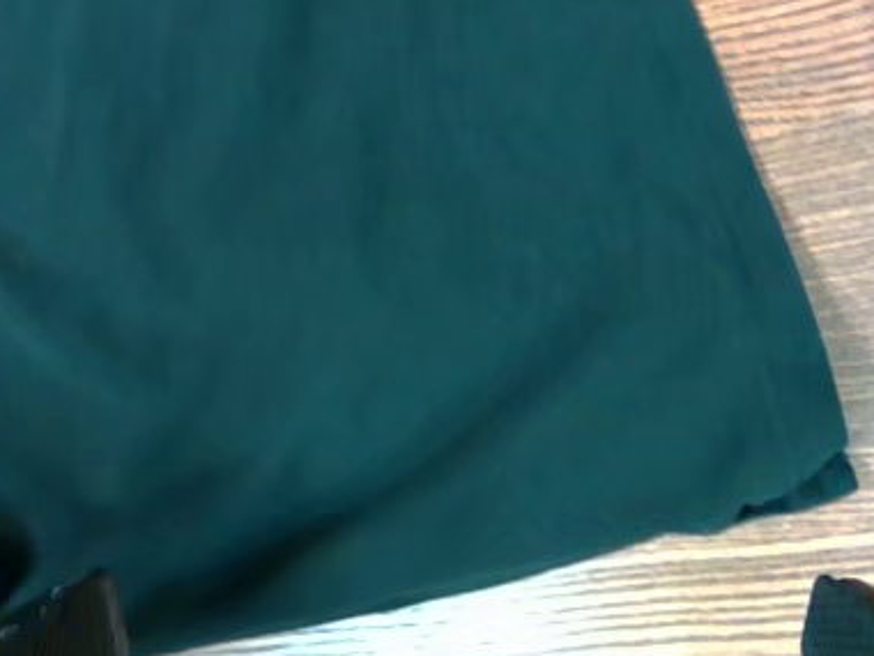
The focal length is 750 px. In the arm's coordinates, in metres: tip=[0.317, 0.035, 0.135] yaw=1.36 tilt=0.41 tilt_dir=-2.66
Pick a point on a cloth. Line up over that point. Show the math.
Cloth: pixel (281, 307)
Going straight down, the gripper lands at: (607, 397)
Error right in the image ≈ -0.117 m
Error up in the image ≈ 0.024 m
Image right, in the arm's axes = (cos(yaw), sin(yaw)) = (cos(1.36), sin(1.36)) = (0.209, 0.978)
Image up, in the arm's axes = (-sin(yaw), cos(yaw)) = (-0.978, 0.209)
Move = error right × image right + error up × image up = -0.117 × (0.209, 0.978) + 0.024 × (-0.978, 0.209) = (-0.048, -0.109) m
Target = tip + move = (0.317, 0.035) + (-0.048, -0.109) = (0.269, -0.074) m
Distance to move = √((-0.048)² + (-0.109)²) = 0.119 m
Lined up before moving (within 0.02 m)? 0.119 ≥ 0.02, so no
